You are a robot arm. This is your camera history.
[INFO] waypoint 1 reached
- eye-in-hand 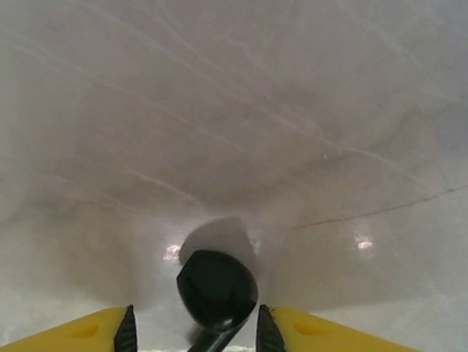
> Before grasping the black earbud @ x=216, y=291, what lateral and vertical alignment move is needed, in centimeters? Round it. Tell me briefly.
Approximately 0 cm right and 1 cm up.
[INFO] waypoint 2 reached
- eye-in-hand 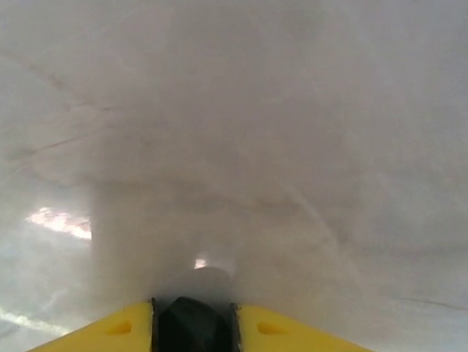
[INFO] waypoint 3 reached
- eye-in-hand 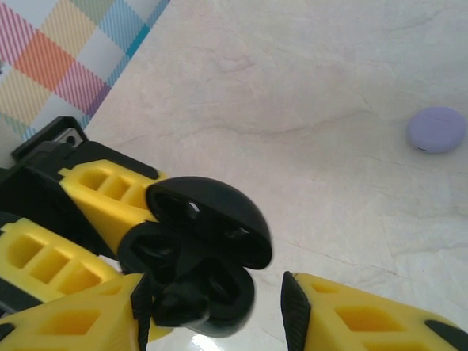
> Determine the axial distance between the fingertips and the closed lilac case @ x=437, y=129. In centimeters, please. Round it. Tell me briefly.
23 cm.
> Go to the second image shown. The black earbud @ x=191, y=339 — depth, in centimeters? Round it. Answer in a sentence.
That's 9 cm.
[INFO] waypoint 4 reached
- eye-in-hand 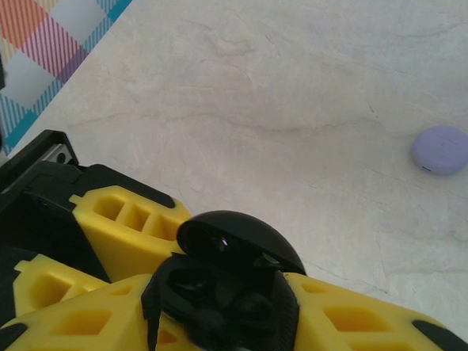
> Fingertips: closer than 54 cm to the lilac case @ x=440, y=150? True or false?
True.
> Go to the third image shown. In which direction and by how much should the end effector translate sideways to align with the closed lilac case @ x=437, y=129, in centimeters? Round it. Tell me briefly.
Maybe 22 cm right.
